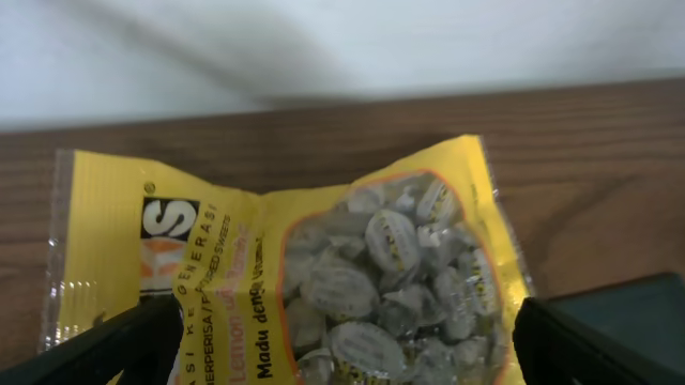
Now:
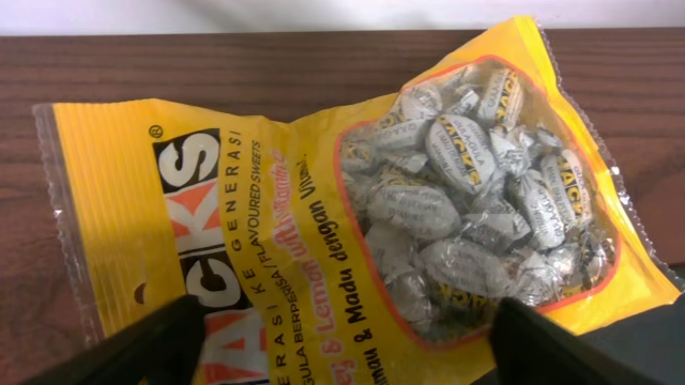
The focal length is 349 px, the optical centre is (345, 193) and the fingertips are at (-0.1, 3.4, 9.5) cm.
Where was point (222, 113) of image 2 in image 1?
[207, 184]
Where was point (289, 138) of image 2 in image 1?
[256, 212]
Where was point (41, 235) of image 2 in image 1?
[37, 307]
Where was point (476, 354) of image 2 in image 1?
out of view
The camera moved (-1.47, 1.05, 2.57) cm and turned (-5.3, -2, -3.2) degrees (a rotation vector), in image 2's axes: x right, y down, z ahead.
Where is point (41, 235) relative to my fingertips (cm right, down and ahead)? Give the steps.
In image 1: (37, 307)
Lens distortion: small
Corrected for the turn = (37, 307) rotated by (5.3, 2, 3.2) degrees = (60, 254)
Parallax in x = 60 - 41 = 19 px
Pixels from centre = 60 - 345 = -285 px
Depth = (focal length * move right - pixels from centre * move ahead) / parallax = (349 * (-1.47) - (-285) * 2.57) / 19 = (-513.03 - (-732.45)) / 19 = 219.42 / 19 = 11.5 cm
Right of the camera ≈ -10.2 cm
Down from the camera ≈ 1.4 cm
Offset = (right, down, depth) - fingertips = (-10.2, 1.4, 11.5) - (-0.1, 3.4, 9.5) = (-10.1, -2.0, 2.0) cm
Would closing now pinch that exact spot? no
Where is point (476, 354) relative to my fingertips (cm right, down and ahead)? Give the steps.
In image 1: out of view, so can't triangulate
Depth ≈ 9.2 cm
Right of the camera = (x - centre x) * depth / focal length = (476 - 345) * 9.2 / 349 = 3.5 cm
Down from the camera = (y - centre y) * depth / focal length = (354 - 193) * 9.2 / 349 = 4.2 cm
Offset = (right, down, depth) - fingertips = (3.5, 4.2, 9.2) - (-0.1, 3.4, 9.5) = (3.6, 0.8, -0.3) cm
Would closing now pinch that exact spot? maybe
